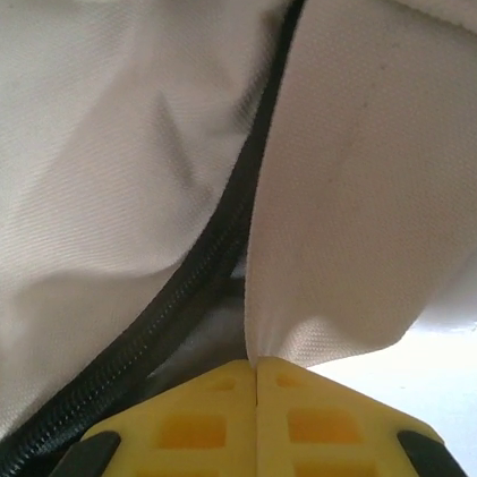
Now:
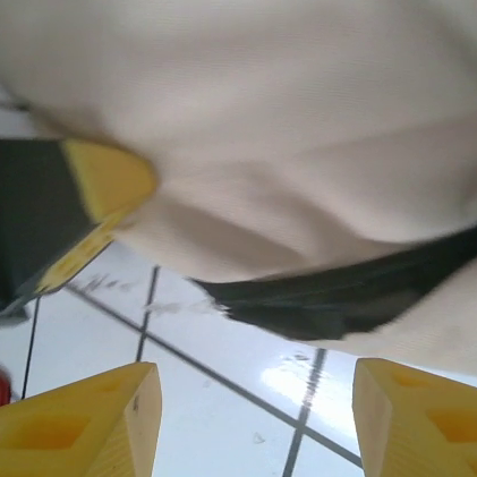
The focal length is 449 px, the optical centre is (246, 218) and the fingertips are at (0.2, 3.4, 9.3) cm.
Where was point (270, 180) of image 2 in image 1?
out of view
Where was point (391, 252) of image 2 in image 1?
[167, 279]
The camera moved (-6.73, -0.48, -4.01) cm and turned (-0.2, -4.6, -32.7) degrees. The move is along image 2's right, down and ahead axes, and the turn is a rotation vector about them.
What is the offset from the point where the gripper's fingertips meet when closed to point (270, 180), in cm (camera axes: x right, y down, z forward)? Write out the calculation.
In image 1: out of view, so can't triangulate
Depth by eye ≈ 17.5 cm
Right of the camera = (x - centre x) × depth / focal length = (270 - 246) × 17.5 / 449 = 0.9 cm
Down from the camera = (y - centre y) × depth / focal length = (180 - 218) × 17.5 / 449 = -1.5 cm
From the fingertips = (right, down, depth) - fingertips = (0.9, -1.5, 17.5) - (0.2, 3.4, 9.3) = (0.7, -4.9, 8.2) cm
Would the fingertips close on that exact spot? no
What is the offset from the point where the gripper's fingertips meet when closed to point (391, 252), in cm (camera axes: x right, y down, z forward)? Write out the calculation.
In image 1: (167, 279)
Lens distortion: small
With the camera's turn undone = (167, 279) rotated by (0.2, 4.6, 32.7) degrees = (182, 235)
Parallax in x = 182 - 391 = -209 px
Pixels from centre = 182 - 246 = -64 px
Depth = (focal length × move right - pixels from centre × move ahead) / parallax = (449 × (-6.73) - (-64) × (-4.01)) / (-209) = (-3021.77 - 256.64) / (-209) = -3278.41 / (-209) = 15.7 cm
Right of the camera = (x - centre x) × depth / focal length = (391 - 246) × 15.7 / 449 = 5.1 cm
Down from the camera = (y - centre y) × depth / focal length = (252 - 218) × 15.7 / 449 = 1.2 cm
From the fingertips = (right, down, depth) - fingertips = (5.1, 1.2, 15.7) - (0.2, 3.4, 9.3) = (4.9, -2.2, 6.4) cm
Would the fingertips close on that exact spot? no
